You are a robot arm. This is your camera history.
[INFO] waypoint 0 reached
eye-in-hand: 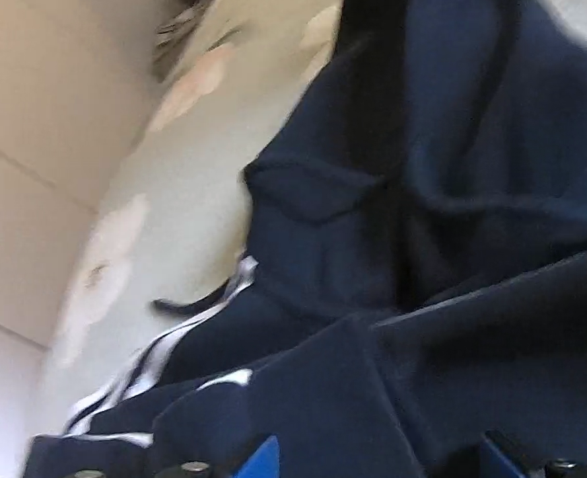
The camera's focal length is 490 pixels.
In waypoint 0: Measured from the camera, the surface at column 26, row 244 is 116.7 cm away.
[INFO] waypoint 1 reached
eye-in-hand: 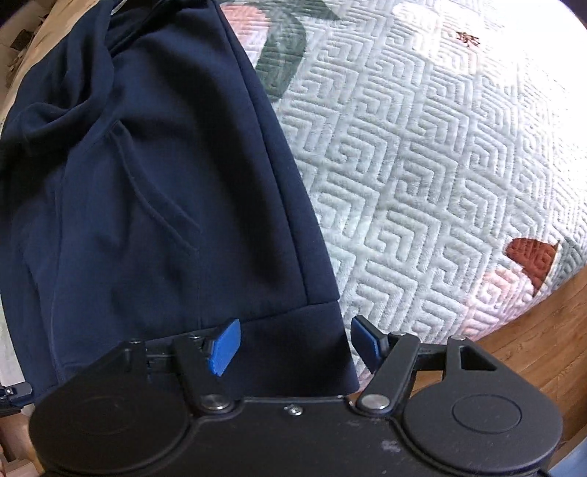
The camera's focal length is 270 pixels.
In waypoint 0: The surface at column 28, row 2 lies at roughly 128.3 cm from the camera.
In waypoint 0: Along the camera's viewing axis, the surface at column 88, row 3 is 144.8 cm out.
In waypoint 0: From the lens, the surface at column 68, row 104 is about 134.7 cm away.
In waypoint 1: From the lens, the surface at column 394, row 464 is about 3.8 cm away.
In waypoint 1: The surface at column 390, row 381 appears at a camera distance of 6.4 cm.
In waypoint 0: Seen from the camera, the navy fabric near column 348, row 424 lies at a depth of 13.0 cm.
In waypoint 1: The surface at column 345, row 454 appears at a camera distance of 4.2 cm.
